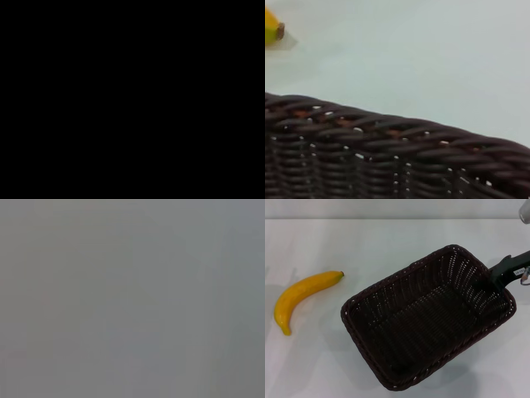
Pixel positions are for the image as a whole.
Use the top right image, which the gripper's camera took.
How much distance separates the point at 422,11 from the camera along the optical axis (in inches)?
18.65

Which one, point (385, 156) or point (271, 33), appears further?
point (271, 33)

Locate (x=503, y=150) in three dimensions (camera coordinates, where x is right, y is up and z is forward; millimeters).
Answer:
(43, -21, 223)

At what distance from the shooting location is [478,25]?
45.8 centimetres

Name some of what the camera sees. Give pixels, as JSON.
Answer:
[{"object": "basket", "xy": [329, 186]}]

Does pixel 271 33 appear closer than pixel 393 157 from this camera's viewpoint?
No

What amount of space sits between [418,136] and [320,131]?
4.4 cm

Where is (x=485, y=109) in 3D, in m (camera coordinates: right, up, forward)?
(0.063, -0.007, 0.396)

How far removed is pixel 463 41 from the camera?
1.464 feet

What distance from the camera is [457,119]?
0.391 metres

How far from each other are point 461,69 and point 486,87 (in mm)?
26

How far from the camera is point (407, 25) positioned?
463mm

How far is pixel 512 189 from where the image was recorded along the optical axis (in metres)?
0.220

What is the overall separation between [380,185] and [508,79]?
0.199 meters

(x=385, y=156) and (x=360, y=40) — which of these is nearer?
(x=385, y=156)

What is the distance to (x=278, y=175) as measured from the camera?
0.267 m

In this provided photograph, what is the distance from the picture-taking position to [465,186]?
0.754 ft

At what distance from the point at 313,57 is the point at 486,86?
141 millimetres
